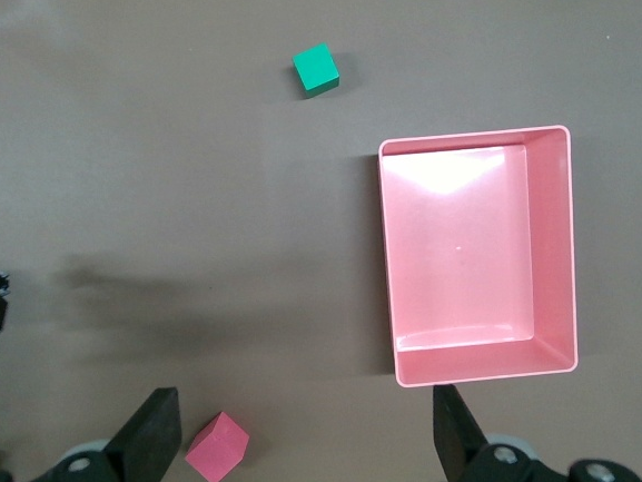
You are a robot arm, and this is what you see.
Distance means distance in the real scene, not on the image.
Work out how far the spot at pixel (364, 67) is from the spot at pixel (250, 363).
47.3 cm
Report the depth value at the spot at pixel (364, 67).
61.3 cm
What's the camera depth reading for the spot at pixel (72, 136)?
63.2 cm
